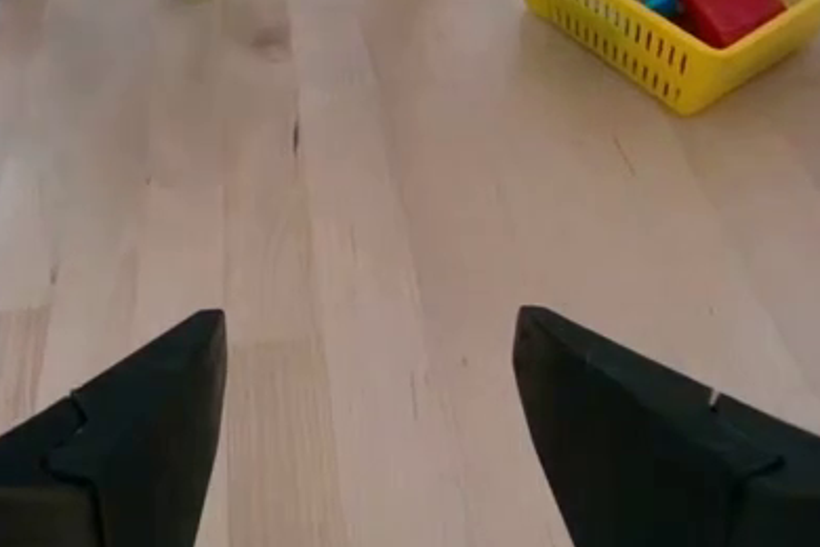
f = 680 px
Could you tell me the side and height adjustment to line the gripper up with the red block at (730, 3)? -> 7.8 inches right / 1.6 inches up
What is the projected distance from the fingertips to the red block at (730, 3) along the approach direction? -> around 10.3 inches
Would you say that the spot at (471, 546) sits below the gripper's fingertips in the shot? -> yes
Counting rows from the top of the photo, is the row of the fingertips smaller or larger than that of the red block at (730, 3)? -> larger
